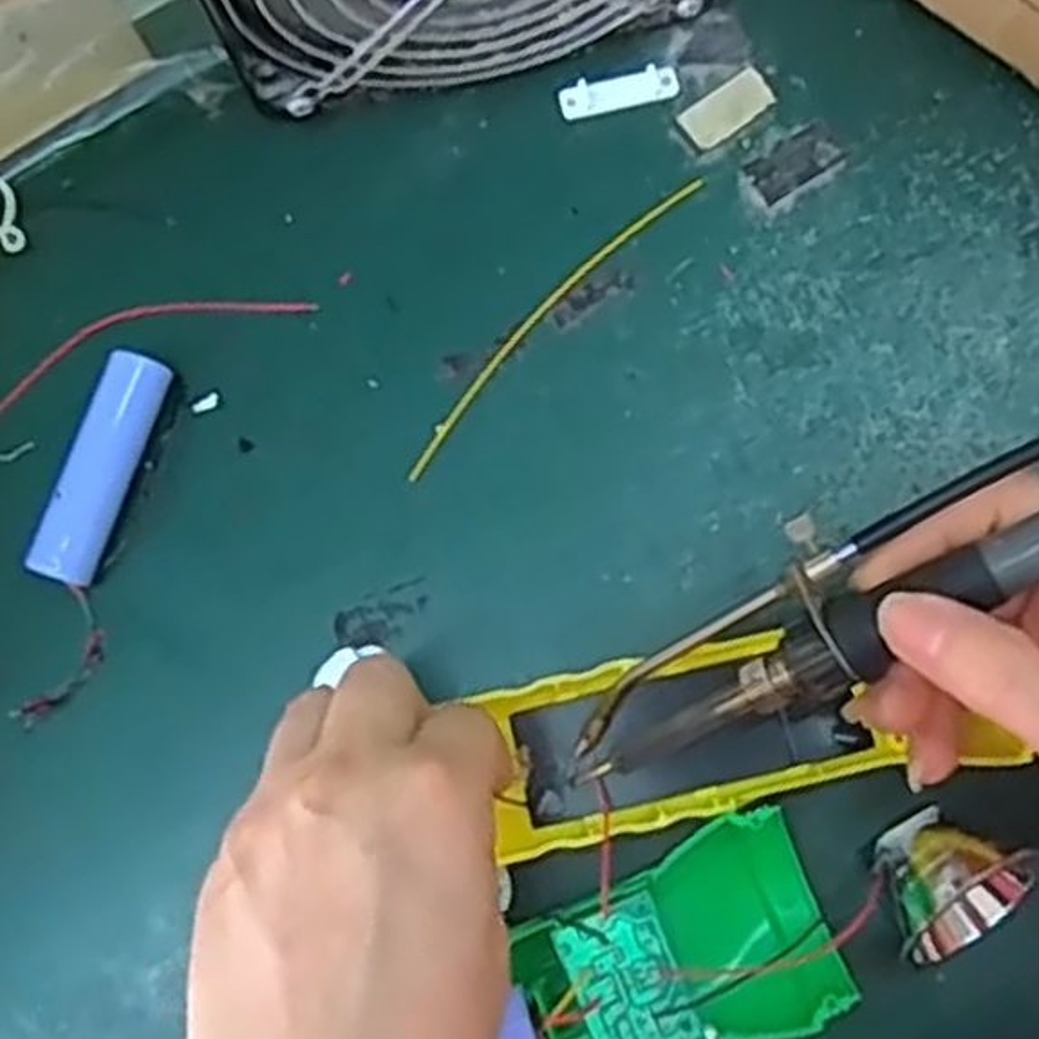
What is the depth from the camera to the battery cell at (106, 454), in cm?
36.5
